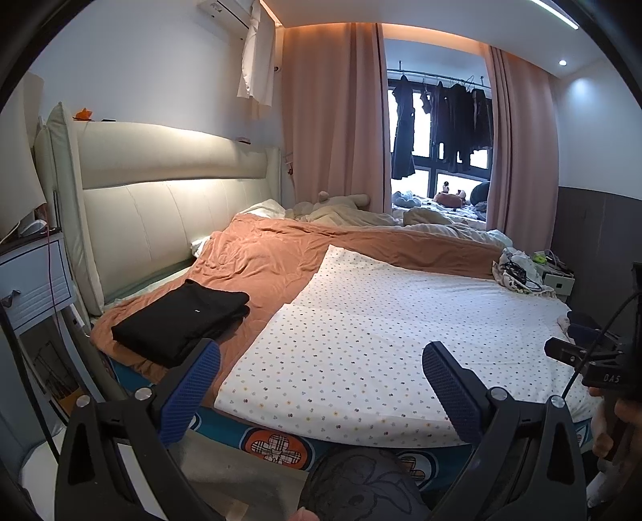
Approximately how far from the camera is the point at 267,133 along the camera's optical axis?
1.779m

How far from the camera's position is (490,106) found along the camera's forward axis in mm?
1525

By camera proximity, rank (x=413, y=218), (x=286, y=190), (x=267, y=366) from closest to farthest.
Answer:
(x=267, y=366)
(x=413, y=218)
(x=286, y=190)

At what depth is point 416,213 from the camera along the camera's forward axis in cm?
146.3

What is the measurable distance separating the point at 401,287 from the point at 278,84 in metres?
1.953

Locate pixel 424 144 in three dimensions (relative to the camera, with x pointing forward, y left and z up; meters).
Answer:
(2.341, -1.192, 1.443)

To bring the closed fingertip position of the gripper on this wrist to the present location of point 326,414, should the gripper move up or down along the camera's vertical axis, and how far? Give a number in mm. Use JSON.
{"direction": "down", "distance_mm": 207}

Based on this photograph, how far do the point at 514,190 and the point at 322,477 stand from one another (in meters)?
2.155

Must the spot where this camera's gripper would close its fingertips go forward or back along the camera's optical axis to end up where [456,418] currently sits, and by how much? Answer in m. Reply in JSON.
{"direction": "back", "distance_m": 0.059}

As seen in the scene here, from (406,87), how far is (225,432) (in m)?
2.648

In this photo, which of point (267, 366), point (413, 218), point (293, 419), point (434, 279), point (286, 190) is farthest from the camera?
point (286, 190)

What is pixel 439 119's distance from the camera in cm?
183.4

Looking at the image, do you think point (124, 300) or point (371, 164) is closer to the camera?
point (124, 300)

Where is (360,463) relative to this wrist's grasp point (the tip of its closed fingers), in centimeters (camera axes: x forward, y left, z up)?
(16.0, -6.5, -26.2)

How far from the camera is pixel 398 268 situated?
3.665 ft

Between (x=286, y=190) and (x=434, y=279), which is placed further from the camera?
(x=286, y=190)

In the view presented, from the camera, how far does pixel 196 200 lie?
102.6 centimetres

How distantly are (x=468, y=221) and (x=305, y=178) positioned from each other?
1.398 meters

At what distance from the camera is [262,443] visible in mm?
436

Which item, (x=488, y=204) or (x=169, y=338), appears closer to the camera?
(x=169, y=338)

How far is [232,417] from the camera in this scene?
1.245 ft

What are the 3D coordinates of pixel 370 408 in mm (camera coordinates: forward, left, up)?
(375, -90, -240)

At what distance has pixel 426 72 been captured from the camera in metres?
1.698

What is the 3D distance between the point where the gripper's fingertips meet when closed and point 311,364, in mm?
397

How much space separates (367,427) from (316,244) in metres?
0.899

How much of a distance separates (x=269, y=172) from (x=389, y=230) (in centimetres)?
114.5

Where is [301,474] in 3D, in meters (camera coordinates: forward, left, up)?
(0.438, 0.040, -0.483)
